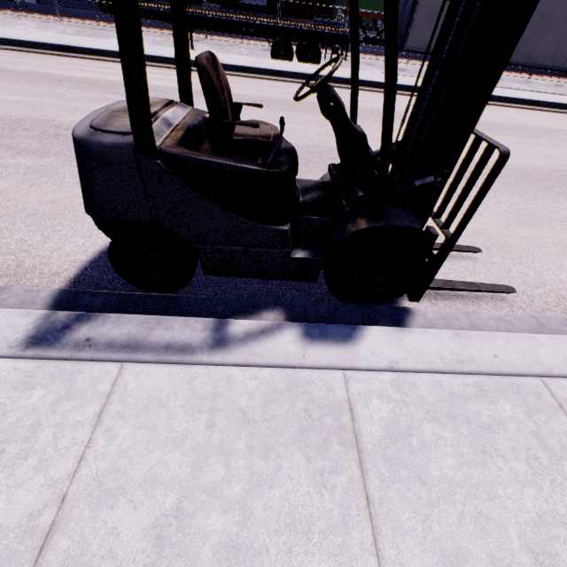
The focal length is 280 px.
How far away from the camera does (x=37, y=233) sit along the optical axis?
8.95 ft

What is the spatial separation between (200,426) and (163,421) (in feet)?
0.60

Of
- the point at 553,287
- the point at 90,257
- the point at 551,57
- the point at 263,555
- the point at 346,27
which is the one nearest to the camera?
the point at 263,555

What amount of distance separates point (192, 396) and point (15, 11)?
27156 millimetres

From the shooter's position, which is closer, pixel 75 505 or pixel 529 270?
pixel 75 505

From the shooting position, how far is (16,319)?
169 cm

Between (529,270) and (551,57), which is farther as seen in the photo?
(551,57)

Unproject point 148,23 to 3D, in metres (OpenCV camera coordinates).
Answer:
(-8.88, -17.08, 18.62)

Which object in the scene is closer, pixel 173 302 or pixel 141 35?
pixel 141 35

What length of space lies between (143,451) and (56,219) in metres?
2.76

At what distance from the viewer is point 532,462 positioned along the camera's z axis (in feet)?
4.62

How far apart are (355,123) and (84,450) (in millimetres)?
2787

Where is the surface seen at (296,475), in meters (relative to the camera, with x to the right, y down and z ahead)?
(0.06, 0.86, 1.27)

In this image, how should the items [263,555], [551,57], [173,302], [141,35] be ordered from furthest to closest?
[551,57] > [173,302] > [141,35] > [263,555]

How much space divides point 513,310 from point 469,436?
1.68m

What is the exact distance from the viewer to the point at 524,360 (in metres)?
1.83

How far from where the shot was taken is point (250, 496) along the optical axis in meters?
1.20

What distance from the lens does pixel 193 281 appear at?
2.46 metres

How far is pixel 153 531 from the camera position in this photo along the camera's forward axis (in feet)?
3.59

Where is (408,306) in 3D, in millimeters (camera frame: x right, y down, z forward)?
(1104, 199, 2496)

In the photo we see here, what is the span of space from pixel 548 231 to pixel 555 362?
287 cm

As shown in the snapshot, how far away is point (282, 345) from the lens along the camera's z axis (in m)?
1.73

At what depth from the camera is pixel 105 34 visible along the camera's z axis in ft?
51.2
